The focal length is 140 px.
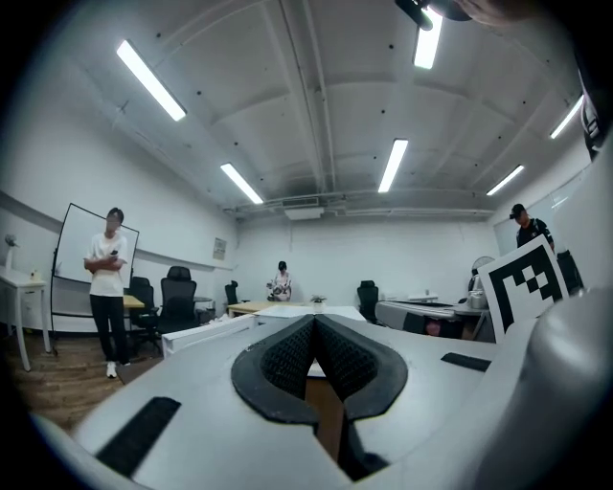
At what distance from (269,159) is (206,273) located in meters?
3.035

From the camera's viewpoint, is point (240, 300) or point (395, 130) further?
point (240, 300)

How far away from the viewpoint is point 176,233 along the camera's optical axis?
7.706 feet

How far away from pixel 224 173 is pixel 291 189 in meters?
1.674

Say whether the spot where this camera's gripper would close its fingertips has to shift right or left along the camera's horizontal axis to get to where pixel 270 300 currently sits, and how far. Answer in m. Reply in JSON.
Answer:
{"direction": "left", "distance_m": 0.839}

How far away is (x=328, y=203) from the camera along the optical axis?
3524mm

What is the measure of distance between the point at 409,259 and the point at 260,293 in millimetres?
4042

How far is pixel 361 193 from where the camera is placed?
358.0 cm

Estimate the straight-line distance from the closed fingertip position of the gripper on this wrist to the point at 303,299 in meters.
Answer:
3.647

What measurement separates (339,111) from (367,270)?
3343mm

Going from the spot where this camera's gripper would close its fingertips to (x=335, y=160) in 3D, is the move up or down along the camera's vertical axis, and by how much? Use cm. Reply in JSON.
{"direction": "up", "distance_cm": 185.8}

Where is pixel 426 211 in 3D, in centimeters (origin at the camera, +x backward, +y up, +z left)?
(-301.0, 84.1, -292.8)

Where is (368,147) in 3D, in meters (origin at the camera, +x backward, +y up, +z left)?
(-2.469, 1.938, -1.167)

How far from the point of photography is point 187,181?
2475 millimetres

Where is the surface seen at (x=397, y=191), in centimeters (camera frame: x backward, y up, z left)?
(-365.0, 151.2, -252.4)

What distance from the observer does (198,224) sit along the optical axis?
2908 millimetres

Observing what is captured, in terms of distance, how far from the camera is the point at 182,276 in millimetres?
1653

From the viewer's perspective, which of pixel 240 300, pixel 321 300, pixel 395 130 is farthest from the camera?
pixel 240 300

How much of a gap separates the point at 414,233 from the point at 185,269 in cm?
496.8

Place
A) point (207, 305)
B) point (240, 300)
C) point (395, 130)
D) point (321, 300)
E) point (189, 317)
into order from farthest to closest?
point (240, 300)
point (207, 305)
point (395, 130)
point (189, 317)
point (321, 300)

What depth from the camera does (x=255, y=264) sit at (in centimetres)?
397.4

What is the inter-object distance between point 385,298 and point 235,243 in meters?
4.427

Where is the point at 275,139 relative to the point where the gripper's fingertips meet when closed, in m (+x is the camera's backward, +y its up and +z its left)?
(-2.090, 1.923, 0.619)

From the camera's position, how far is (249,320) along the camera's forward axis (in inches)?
19.43

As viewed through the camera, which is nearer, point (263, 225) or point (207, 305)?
point (207, 305)

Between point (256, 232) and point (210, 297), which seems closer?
point (210, 297)

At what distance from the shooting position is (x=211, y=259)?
3.264m
